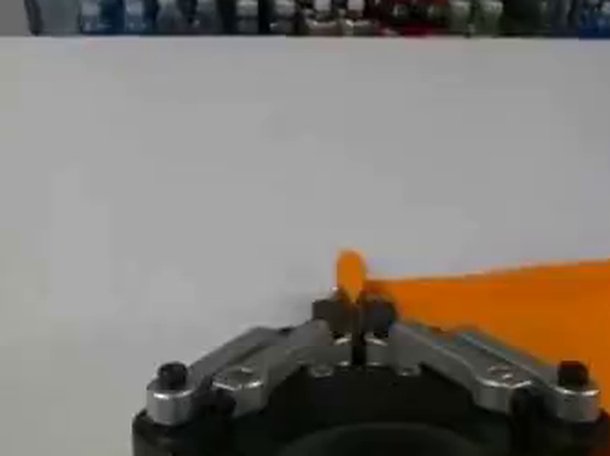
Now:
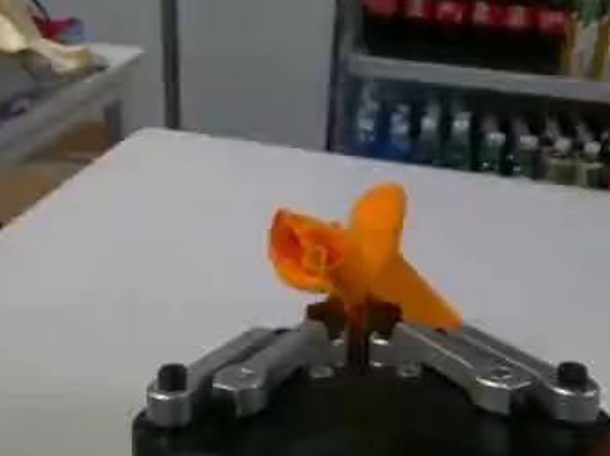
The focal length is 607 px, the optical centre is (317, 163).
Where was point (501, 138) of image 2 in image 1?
[253, 5]
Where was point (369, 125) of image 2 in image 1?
[93, 9]
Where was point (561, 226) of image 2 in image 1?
[227, 97]
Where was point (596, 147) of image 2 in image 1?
[360, 2]
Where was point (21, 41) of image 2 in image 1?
out of view
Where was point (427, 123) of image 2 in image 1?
out of view
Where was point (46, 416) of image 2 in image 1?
out of view
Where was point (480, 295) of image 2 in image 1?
[38, 239]
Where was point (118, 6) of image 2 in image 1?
out of view
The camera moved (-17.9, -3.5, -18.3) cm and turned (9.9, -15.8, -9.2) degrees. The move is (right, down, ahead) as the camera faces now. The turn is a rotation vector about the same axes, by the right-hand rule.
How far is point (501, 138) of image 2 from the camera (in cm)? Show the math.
Same point in image 1: (253, 5)
Lens distortion: small
Without the rotation = (253, 5) rotated by (-9.9, 15.8, 9.2) degrees = (438, 117)
Parallax in x = 438 - 501 = -63 px
Pixels from centre = 438 - 317 = 121 px
Depth = (focal length * move right - pixels from centre * move ahead) / parallax = (607 * (-17.9) - 121 * (-18.3)) / (-63) = (-10865.3 - (-2214.3)) / (-63) = -8651 / (-63) = 137.3 cm
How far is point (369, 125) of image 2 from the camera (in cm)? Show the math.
Same point in image 1: (93, 9)
Lens distortion: small
Without the rotation = (93, 9) rotated by (-9.9, 15.8, 9.2) degrees = (290, 104)
Parallax in x = 290 - 369 = -79 px
Pixels from centre = 290 - 317 = -27 px
Depth = (focal length * move right - pixels from centre * move ahead) / parallax = (607 * (-17.9) - (-27) * (-18.3)) / (-79) = (-10865.3 - 494.1) / (-79) = -11359.4 / (-79) = 143.8 cm
